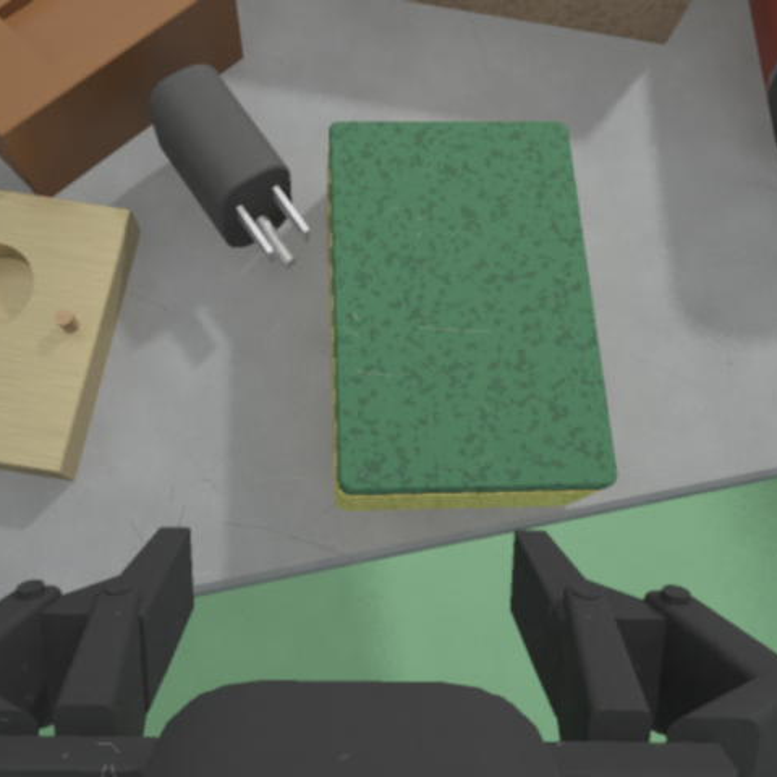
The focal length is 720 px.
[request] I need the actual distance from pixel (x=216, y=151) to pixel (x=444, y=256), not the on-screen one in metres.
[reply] 0.073 meters.
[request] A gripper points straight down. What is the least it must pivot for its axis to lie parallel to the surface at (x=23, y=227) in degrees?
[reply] 90 deg.
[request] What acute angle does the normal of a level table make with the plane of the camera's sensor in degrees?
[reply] 72 deg.
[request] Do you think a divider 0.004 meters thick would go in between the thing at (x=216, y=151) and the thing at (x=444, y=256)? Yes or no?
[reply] Yes.
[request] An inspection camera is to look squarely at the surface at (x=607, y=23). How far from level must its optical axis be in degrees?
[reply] 0 deg.
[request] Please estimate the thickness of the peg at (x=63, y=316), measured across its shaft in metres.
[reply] 0.005 meters.
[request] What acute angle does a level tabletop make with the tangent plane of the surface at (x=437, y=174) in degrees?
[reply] 0 deg.
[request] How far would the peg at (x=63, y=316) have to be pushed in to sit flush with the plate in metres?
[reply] 0.007 meters.
